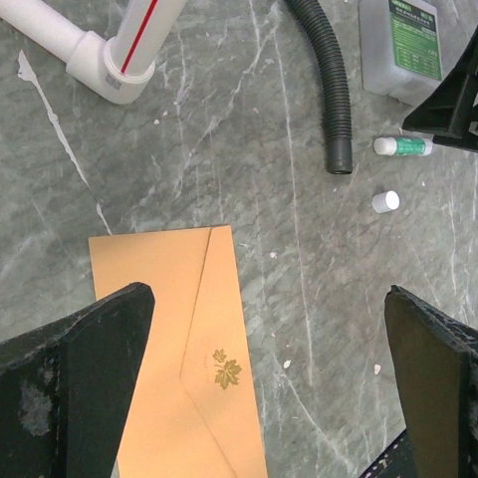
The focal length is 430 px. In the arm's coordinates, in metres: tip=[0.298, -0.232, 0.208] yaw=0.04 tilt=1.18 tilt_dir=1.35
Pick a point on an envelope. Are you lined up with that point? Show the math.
Envelope: at (190, 437)
Going straight down, the gripper lands at: (130, 313)
Offset right in the image ~ 0.052 m
Offset up in the image ~ -0.089 m
Image right, in the arm's axes = (cos(yaw), sin(yaw)) = (cos(0.04), sin(0.04)) = (0.999, 0.040)
Image up, in the arm's axes = (-sin(yaw), cos(yaw)) = (-0.040, 0.999)
Move = offset right * image right + offset up * image up = 0.052 * (0.999, 0.040) + (-0.089) * (-0.040, 0.999) = (0.056, -0.087) m
Goal = tip + move = (0.298, -0.232) + (0.056, -0.087) = (0.354, -0.319) m
Distance to move = sqrt(0.056**2 + (-0.087)**2) = 0.103 m
Lined up (within 0.02 m)? 0.103 >= 0.02, so no
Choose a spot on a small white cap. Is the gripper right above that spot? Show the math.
Small white cap: at (386, 199)
Going straight down, the gripper lands at: (130, 313)
Offset right in the image ~ 0.235 m
Offset up in the image ~ 0.124 m
Image right, in the arm's axes = (cos(yaw), sin(yaw)) = (cos(0.04), sin(0.04)) = (0.999, 0.040)
Image up, in the arm's axes = (-sin(yaw), cos(yaw)) = (-0.040, 0.999)
Move = offset right * image right + offset up * image up = 0.235 * (0.999, 0.040) + 0.124 * (-0.040, 0.999) = (0.230, 0.133) m
Goal = tip + move = (0.298, -0.232) + (0.230, 0.133) = (0.528, -0.099) m
Distance to move = sqrt(0.230**2 + 0.133**2) = 0.266 m
Lined up (within 0.02 m)? 0.266 >= 0.02, so no
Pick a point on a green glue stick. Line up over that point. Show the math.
Green glue stick: at (392, 144)
Going straight down, the gripper lands at: (130, 313)
Offset right in the image ~ 0.250 m
Offset up in the image ~ 0.188 m
Image right, in the arm's axes = (cos(yaw), sin(yaw)) = (cos(0.04), sin(0.04)) = (0.999, 0.040)
Image up, in the arm's axes = (-sin(yaw), cos(yaw)) = (-0.040, 0.999)
Move = offset right * image right + offset up * image up = 0.250 * (0.999, 0.040) + 0.188 * (-0.040, 0.999) = (0.242, 0.198) m
Goal = tip + move = (0.298, -0.232) + (0.242, 0.198) = (0.540, -0.034) m
Distance to move = sqrt(0.242**2 + 0.198**2) = 0.313 m
Lined up before the move (within 0.02 m)? 0.313 >= 0.02, so no
